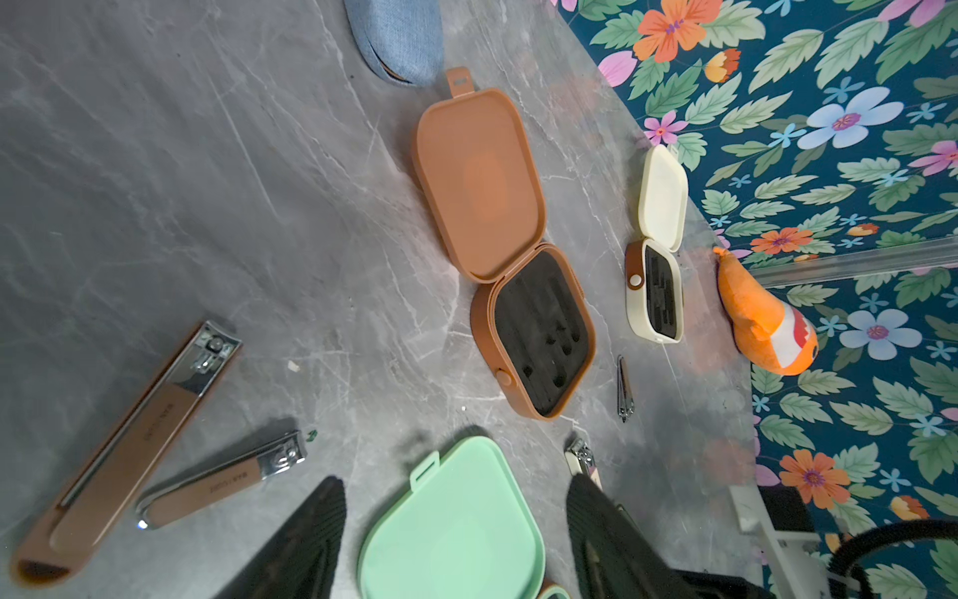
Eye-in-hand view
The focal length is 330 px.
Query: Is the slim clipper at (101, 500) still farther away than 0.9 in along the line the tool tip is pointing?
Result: no
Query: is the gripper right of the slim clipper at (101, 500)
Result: yes
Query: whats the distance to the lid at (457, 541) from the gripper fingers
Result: 137 mm
